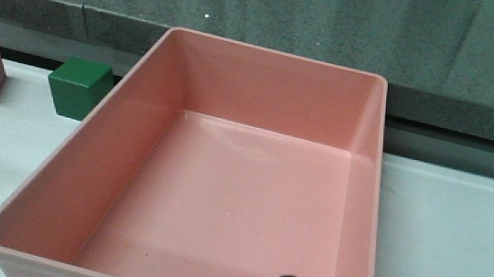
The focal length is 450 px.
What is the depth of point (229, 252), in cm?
40.7
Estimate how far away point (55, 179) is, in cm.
32.9
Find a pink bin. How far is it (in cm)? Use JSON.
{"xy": [222, 173], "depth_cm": 48.2}
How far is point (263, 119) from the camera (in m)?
0.539
